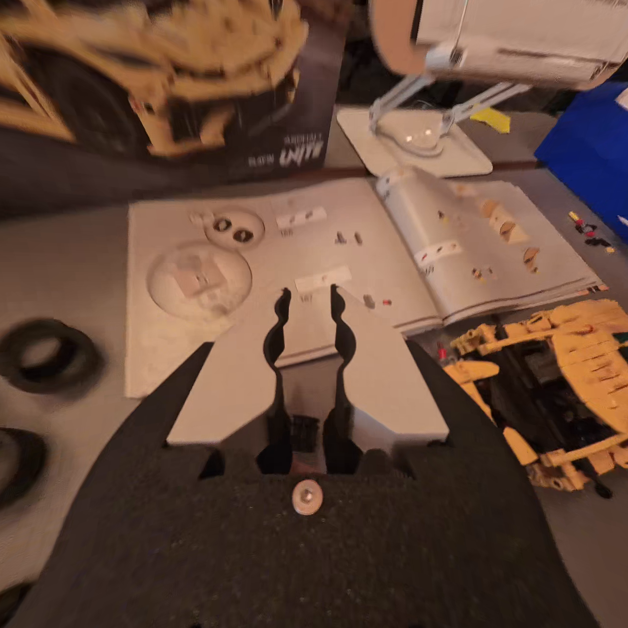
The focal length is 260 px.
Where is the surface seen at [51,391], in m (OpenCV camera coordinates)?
(-0.162, 0.048, 0.163)

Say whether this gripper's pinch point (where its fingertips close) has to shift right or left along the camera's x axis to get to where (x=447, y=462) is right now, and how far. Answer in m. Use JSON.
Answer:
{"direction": "right", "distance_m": 0.030}

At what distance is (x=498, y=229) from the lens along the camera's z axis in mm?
347

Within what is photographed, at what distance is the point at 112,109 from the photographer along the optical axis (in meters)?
0.200

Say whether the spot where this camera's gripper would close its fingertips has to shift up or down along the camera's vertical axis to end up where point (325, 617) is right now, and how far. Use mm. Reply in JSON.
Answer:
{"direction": "down", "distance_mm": 57}

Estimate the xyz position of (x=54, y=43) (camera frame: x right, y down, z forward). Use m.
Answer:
(-0.161, -0.168, 0.164)

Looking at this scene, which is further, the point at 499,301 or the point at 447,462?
the point at 499,301

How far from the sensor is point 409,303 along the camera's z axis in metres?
0.237

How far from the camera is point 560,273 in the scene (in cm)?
33.0

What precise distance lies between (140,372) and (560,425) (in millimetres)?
297

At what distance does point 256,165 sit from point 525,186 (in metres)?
0.414

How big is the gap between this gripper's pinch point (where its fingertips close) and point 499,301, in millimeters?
208

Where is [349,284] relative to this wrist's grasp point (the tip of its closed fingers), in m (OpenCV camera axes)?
(0.033, -0.013, 0.094)

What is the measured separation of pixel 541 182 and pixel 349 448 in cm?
52.2

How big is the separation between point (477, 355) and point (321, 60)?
299 mm

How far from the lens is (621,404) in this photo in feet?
0.568

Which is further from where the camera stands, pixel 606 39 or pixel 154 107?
pixel 606 39

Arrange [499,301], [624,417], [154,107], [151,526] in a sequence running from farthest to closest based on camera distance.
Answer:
[499,301] → [154,107] → [624,417] → [151,526]

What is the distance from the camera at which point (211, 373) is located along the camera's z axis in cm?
8.1

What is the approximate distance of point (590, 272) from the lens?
0.340 metres

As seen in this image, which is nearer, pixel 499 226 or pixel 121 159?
pixel 121 159

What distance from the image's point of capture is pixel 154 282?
22.2cm

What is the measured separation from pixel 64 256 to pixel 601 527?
1.570ft

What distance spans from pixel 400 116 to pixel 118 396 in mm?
536

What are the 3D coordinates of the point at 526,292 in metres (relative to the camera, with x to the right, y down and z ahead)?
(0.243, -0.025, 0.301)

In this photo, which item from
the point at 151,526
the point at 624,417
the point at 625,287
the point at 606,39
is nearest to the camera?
the point at 151,526

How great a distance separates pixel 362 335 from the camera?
0.098 meters
